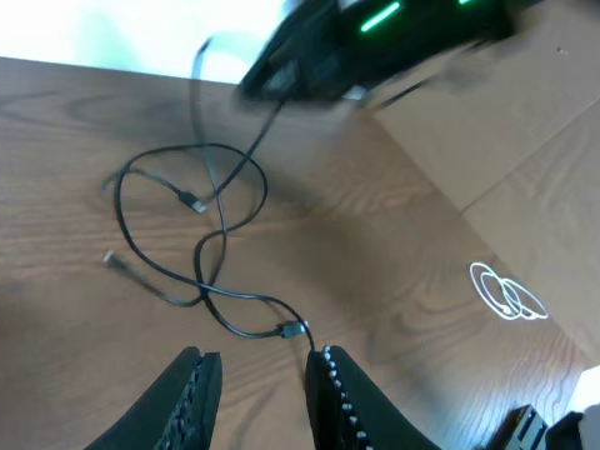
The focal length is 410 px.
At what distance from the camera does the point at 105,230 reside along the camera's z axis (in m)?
0.43

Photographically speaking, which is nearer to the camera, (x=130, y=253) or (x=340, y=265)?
(x=130, y=253)

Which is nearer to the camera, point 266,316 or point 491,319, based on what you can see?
point 266,316

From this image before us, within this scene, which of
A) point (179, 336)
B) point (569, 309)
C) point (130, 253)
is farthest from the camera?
point (569, 309)

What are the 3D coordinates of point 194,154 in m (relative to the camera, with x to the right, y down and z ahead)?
(-0.158, -0.105, 0.594)

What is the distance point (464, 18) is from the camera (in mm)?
246

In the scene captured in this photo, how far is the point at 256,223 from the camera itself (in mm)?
574

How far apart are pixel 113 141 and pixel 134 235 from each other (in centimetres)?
15.3

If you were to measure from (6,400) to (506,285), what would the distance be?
2.940 feet

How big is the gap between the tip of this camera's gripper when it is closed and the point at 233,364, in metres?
0.34

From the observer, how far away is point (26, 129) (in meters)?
0.45

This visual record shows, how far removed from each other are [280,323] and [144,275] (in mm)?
168

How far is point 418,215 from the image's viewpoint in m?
0.88

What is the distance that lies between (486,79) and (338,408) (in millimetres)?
1004

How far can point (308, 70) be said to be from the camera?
27.9cm

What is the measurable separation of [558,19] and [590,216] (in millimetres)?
391

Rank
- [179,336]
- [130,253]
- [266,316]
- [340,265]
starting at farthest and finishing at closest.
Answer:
[340,265] > [266,316] > [130,253] > [179,336]

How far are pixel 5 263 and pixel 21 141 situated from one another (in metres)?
0.17

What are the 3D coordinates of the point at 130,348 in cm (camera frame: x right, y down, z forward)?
(-15.8, 11.5, 36.5)

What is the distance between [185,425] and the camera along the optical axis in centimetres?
7.8

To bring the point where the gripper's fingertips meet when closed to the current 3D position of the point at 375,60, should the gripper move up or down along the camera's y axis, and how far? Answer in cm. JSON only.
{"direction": "up", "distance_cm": 14.1}

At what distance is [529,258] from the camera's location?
36.62 inches

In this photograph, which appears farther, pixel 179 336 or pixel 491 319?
pixel 491 319

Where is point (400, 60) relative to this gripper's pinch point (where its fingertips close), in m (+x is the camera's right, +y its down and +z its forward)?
(0.073, -0.139, 0.172)

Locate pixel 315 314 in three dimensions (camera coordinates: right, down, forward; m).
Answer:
(0.019, 0.115, 0.526)

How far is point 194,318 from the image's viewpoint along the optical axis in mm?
423

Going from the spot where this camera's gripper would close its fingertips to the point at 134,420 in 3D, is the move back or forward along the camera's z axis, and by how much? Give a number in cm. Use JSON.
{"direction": "back", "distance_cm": 3.5}
